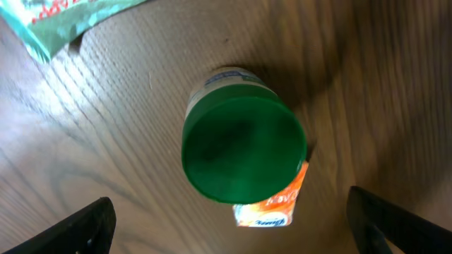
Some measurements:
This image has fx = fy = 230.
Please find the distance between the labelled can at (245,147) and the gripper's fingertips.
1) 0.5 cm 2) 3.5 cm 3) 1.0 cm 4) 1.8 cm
2
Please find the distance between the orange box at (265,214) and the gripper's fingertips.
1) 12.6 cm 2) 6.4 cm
1
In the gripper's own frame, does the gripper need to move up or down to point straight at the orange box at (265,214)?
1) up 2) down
2
